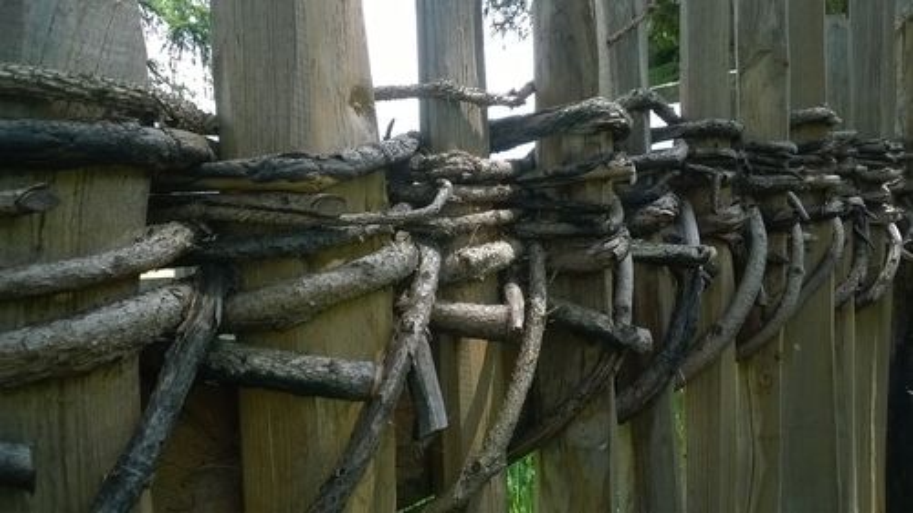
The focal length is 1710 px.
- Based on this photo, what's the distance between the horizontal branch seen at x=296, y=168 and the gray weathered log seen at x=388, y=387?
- 0.20 meters
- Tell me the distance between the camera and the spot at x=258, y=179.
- 1.38 meters
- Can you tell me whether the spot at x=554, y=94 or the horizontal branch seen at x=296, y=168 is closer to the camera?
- the horizontal branch seen at x=296, y=168
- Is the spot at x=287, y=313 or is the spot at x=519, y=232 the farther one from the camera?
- the spot at x=519, y=232
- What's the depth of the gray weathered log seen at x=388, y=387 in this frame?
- 1.43 meters
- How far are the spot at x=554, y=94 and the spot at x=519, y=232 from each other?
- 0.18 meters
